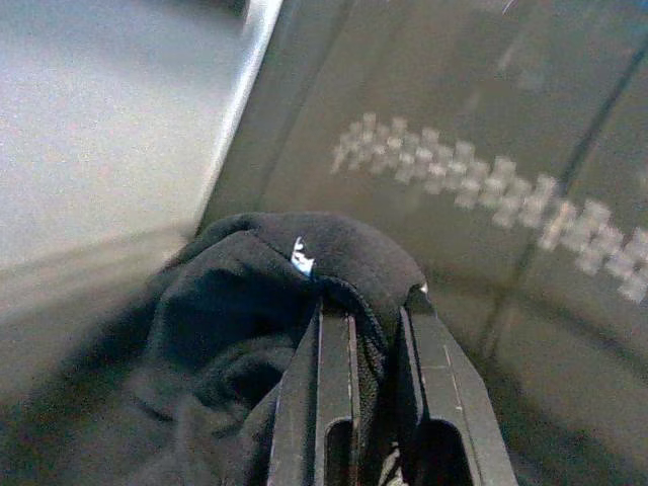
Q: distance between the dark garment seen at <254, 335> and the spot at pixel <270, 469>? Don't use digits.

Two inches

Which is at less depth: the spot at pixel <70, 153> or the black garment seen at <254, 305>?

The black garment seen at <254, 305>

What is the depth value of the dark garment seen at <254, 335>? Don't use digits.

Five inches

the spot at pixel <261, 349> vs the spot at pixel <270, 469>, which is further away

The spot at pixel <261, 349>

From the camera, how far is the spot at pixel <210, 113>? Don't use digits.

Fourteen inches

Along the viewing direction, how far away is the spot at pixel <406, 326>? Don't use digits.

Three inches

How much depth separates the spot at pixel <417, 446> from the spot at pixel <170, 114>? Don't use digits.

Ten inches

how far between the spot at pixel <417, 446> and the spot at pixel <261, 349>
Don't use digits.

Two inches

